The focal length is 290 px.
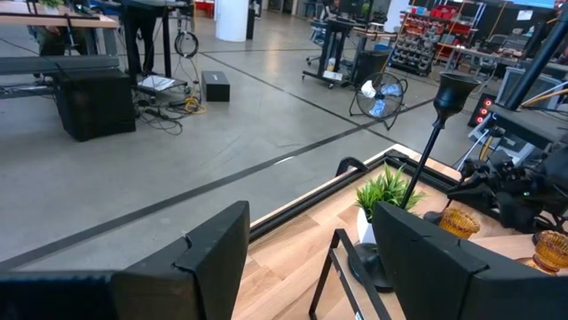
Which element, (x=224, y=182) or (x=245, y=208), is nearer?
(x=245, y=208)

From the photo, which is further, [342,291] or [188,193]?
[188,193]

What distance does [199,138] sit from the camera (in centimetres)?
275.1

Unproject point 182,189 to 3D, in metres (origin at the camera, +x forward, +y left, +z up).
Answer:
(2.072, 0.750, -0.191)

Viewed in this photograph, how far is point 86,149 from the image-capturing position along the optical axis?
2311 millimetres

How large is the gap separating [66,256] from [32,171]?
3.079 ft

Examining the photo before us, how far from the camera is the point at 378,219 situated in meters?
0.102

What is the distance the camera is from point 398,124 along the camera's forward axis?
3.781 metres

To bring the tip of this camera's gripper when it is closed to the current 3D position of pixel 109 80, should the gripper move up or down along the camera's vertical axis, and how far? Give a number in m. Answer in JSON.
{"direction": "up", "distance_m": 0.695}

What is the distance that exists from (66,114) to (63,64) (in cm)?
39.0

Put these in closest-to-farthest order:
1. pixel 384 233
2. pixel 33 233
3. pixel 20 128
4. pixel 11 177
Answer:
pixel 384 233
pixel 33 233
pixel 11 177
pixel 20 128

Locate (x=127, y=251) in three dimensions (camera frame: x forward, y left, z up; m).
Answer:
(1.551, 0.865, -0.477)

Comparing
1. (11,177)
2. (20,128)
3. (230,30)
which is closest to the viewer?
(11,177)

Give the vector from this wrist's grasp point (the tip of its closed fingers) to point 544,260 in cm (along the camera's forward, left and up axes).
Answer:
(20.5, -27.5, -8.9)

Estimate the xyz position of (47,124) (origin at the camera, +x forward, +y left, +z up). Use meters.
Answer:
(2.545, 2.140, 0.351)

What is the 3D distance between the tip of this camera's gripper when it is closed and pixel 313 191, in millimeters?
613

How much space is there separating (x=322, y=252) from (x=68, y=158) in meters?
2.371

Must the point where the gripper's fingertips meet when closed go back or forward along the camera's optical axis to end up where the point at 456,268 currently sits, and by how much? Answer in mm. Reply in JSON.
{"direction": "back", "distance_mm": 47}

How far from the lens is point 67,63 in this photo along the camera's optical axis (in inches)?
89.31

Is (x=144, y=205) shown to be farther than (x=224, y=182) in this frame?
No

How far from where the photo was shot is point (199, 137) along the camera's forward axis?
276.8 cm

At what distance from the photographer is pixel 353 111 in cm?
392.5

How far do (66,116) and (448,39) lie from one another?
503.0 centimetres

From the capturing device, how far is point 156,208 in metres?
1.871

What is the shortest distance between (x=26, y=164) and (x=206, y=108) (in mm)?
1733

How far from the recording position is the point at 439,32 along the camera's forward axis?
4372 mm

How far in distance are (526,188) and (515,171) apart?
0.137 feet
